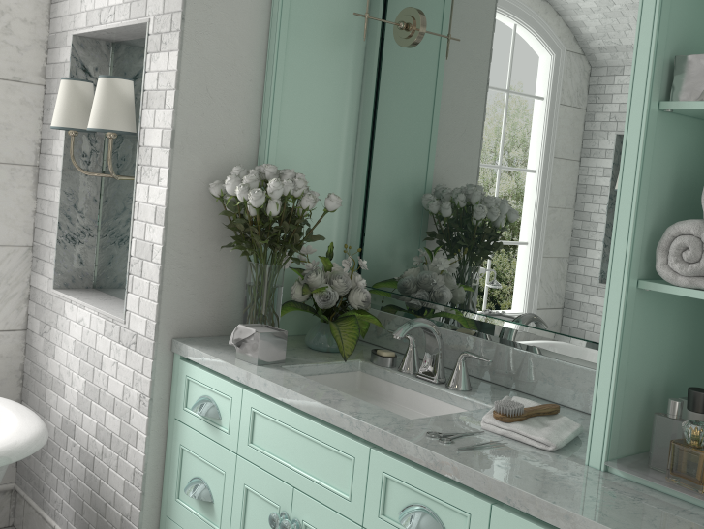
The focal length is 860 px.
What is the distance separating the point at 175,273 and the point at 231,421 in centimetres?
58

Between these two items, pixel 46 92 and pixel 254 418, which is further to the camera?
pixel 46 92

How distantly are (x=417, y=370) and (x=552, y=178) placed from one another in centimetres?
76

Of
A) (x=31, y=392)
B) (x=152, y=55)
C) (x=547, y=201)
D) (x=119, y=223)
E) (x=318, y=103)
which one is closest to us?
(x=547, y=201)

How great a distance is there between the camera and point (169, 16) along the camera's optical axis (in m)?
2.92

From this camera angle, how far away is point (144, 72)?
305 cm

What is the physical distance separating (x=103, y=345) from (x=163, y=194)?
0.72 meters

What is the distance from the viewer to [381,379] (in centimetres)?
292

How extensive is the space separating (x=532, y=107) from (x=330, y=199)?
0.72 m

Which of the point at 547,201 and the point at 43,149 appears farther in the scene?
the point at 43,149

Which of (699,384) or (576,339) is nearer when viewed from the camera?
(699,384)

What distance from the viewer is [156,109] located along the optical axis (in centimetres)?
299

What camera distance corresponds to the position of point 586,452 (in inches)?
85.9

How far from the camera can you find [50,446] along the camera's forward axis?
3657 mm

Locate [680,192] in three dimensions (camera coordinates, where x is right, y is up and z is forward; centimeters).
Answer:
(79, 18, 210)

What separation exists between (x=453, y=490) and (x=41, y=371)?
2.37 metres

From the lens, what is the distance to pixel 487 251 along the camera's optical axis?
2.87 m

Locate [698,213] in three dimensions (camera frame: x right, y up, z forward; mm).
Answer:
(865, 128, 2170)

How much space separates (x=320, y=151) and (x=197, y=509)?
136 cm

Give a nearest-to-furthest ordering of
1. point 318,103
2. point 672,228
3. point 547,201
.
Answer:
point 672,228 < point 547,201 < point 318,103

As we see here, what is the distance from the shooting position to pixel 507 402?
2.33m

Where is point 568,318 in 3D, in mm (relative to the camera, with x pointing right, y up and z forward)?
(656, -162, 2634)

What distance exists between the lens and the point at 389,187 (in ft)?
10.6
